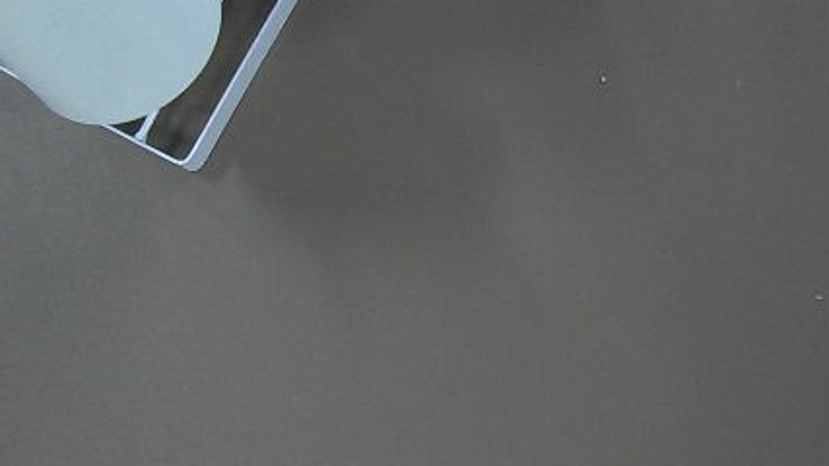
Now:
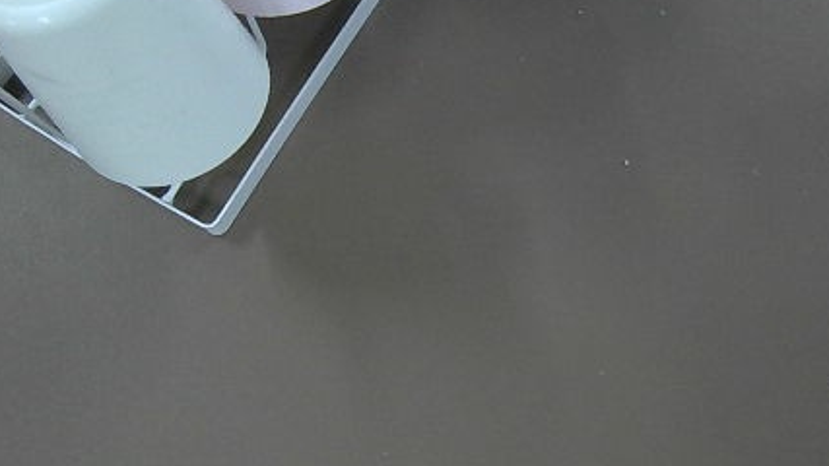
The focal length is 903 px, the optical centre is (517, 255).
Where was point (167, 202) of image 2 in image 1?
[141, 141]
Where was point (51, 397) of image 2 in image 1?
[41, 337]
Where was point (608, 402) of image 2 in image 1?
[590, 324]
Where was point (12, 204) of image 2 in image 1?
out of view
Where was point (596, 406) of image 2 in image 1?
[578, 328]
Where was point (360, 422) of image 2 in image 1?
[343, 351]
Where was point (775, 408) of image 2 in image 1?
[759, 324]
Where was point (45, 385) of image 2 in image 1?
[35, 326]
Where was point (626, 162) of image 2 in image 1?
[603, 78]
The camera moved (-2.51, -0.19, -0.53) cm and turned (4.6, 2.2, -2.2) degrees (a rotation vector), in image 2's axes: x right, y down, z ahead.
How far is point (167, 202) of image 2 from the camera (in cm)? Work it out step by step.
Match in image 1: (141, 141)
Lens distortion: small
With the camera's turn undone = (141, 141) rotated by (-4.6, -2.2, 2.2) degrees = (106, 198)
Shift in x = 106 - 167 = -61 px
Pixels from centre = 106 - 517 = -411 px
Depth = (focal length · move right - pixels from centre · move ahead) / shift = (903 · (-2.51) - (-411) · (-0.53)) / (-61) = (-2266.53 - 217.83) / (-61) = -2484.36 / (-61) = 40.7 cm
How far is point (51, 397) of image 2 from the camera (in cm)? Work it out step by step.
Match in image 1: (41, 337)
Lens distortion: small
With the camera's turn undone = (41, 337) rotated by (-4.6, -2.2, 2.2) degrees = (-14, 394)
Shift in x = -14 - 51 = -65 px
Pixels from centre = -14 - 517 = -531 px
Depth = (focal length · move right - pixels from centre · move ahead) / shift = (903 · (-2.51) - (-531) · (-0.53)) / (-65) = (-2266.53 - 281.43) / (-65) = -2547.96 / (-65) = 39.2 cm
